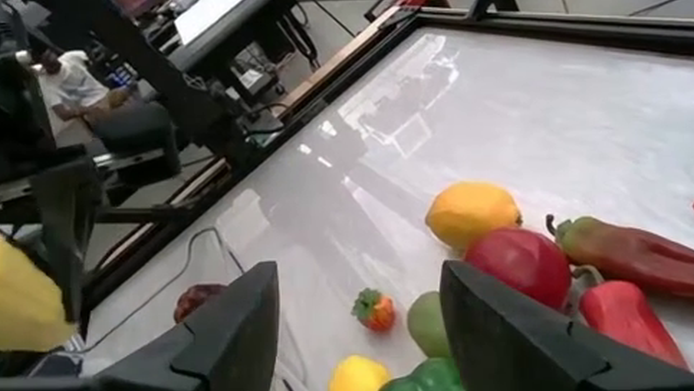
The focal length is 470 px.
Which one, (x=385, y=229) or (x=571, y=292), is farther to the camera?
(x=385, y=229)

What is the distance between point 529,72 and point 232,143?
44.3 cm

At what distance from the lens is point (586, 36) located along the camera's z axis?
0.525m

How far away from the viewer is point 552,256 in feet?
0.994

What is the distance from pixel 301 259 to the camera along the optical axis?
53.4 centimetres

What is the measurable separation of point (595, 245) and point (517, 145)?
17.6 centimetres

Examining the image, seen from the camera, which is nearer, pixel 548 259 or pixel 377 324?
pixel 548 259

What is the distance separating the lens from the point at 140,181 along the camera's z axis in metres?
0.275

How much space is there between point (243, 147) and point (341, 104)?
175mm

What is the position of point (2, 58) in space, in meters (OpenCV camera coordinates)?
(-0.158, -0.063, 0.203)

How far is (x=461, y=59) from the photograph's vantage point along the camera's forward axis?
2.149ft

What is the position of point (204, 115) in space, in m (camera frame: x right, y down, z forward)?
(-0.212, -0.118, 0.684)

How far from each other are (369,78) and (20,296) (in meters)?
0.666

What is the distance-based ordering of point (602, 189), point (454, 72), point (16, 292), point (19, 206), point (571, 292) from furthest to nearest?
point (454, 72)
point (602, 189)
point (571, 292)
point (19, 206)
point (16, 292)

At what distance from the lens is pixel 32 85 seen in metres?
0.223

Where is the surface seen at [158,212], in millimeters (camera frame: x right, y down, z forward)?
(-312, 27, 753)

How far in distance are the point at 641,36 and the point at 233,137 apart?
1.780 feet

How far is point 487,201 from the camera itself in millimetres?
381

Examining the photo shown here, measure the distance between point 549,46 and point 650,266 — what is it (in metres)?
0.352

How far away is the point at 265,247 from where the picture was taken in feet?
1.943

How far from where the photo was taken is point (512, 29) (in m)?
0.628

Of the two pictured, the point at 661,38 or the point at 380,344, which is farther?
the point at 661,38

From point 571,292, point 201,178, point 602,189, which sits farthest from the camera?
point 201,178
